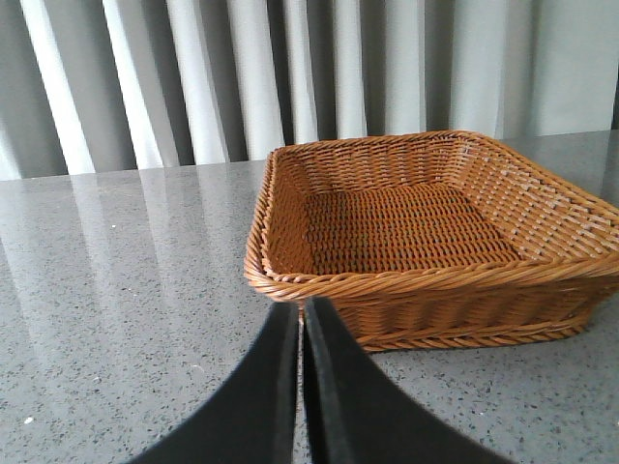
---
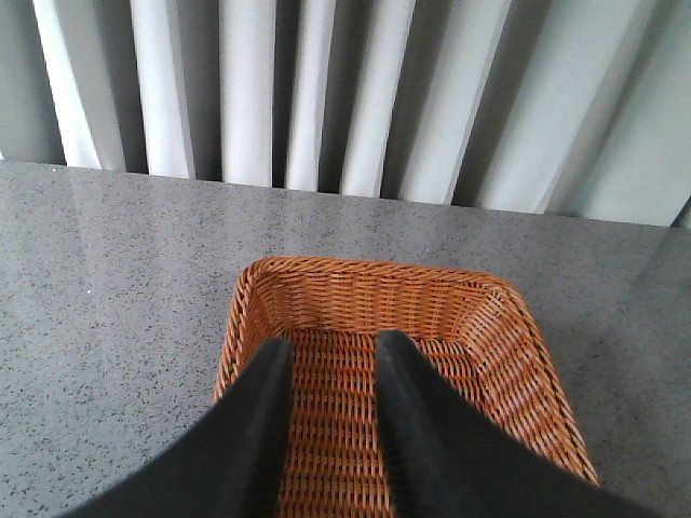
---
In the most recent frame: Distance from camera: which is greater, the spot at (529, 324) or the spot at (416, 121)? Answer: the spot at (416, 121)
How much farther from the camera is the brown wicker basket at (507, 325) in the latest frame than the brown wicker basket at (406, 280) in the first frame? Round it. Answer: 0.19 metres
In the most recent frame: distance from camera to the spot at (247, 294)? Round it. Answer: 0.42 metres
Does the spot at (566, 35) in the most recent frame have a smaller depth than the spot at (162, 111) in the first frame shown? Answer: yes
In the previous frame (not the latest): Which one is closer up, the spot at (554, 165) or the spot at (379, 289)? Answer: the spot at (379, 289)
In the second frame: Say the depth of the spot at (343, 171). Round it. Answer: 0.67 metres
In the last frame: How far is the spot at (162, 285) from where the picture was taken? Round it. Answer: 0.51 metres
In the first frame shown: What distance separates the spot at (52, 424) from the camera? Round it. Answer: 0.27 metres
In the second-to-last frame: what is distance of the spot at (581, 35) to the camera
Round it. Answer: 0.72 metres
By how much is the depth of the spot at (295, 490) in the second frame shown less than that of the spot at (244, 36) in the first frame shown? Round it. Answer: 0.36 metres
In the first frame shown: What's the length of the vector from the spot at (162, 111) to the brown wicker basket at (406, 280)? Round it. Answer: 0.61 metres
